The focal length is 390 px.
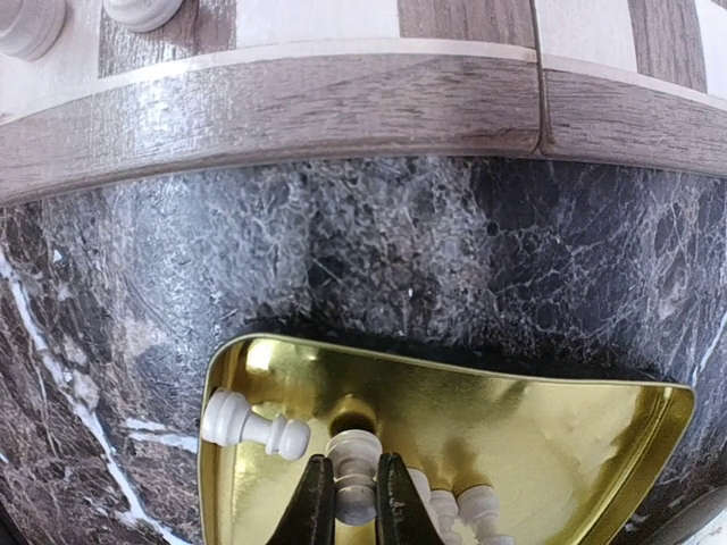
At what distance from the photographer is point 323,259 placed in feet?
0.323

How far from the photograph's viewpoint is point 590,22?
0.201 ft

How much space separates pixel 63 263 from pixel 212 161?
6.8 centimetres

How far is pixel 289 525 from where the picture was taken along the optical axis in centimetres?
6.1

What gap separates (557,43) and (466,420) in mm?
104

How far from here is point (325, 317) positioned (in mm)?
102

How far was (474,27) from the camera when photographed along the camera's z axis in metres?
0.062

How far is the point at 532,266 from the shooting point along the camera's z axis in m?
0.102

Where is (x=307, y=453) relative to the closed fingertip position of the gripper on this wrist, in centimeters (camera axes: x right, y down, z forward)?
(-1.4, 0.3, 1.7)

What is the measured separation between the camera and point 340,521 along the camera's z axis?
0.064 meters

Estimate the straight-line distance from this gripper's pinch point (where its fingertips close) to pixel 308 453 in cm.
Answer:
2.2

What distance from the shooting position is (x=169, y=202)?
92 mm

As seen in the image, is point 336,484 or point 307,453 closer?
point 336,484

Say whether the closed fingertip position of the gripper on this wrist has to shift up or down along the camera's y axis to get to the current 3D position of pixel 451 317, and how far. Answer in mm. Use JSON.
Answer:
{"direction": "up", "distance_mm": 40}

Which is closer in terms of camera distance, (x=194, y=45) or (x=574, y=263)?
(x=194, y=45)

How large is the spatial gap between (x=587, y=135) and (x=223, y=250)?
0.090m

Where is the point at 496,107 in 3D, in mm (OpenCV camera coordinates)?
(27, -31, 66)

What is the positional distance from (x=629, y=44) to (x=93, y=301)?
0.512ft

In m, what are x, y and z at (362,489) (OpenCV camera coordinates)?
(0.002, 0.047, 0.075)

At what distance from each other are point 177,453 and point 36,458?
7.5 cm

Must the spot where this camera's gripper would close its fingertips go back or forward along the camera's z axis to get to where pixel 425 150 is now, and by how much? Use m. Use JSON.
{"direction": "back", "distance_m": 0.024}

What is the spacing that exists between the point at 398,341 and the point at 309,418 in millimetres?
34

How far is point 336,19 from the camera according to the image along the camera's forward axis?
0.061 meters

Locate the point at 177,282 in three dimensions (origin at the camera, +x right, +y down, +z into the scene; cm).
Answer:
(-4.7, 0.2, 9.8)
